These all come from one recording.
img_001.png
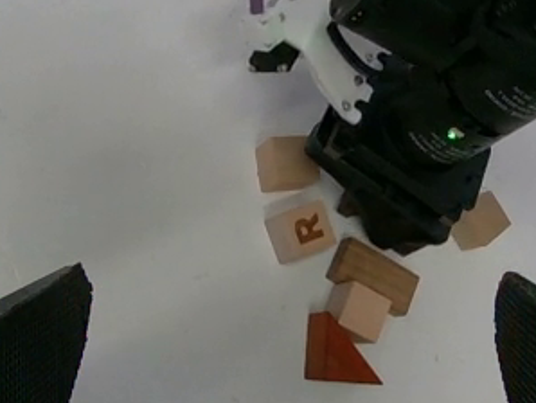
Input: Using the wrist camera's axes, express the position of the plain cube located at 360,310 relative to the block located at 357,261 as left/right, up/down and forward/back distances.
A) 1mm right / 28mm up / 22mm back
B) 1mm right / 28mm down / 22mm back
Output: B
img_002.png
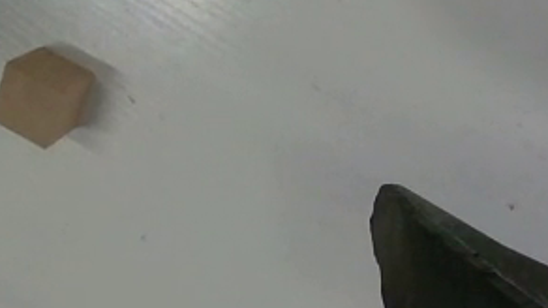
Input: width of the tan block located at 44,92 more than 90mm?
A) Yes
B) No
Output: B
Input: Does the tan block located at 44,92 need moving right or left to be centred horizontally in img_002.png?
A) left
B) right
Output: B
